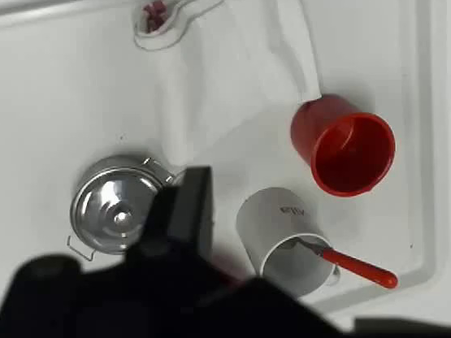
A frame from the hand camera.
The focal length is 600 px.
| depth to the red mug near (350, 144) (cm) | 66.3 |
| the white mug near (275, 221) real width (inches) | 3.1 |
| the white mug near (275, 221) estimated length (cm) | 12.4 |
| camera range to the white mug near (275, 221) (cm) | 62.4 |
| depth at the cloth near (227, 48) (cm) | 56.7 |
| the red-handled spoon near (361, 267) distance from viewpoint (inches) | 23.8 |
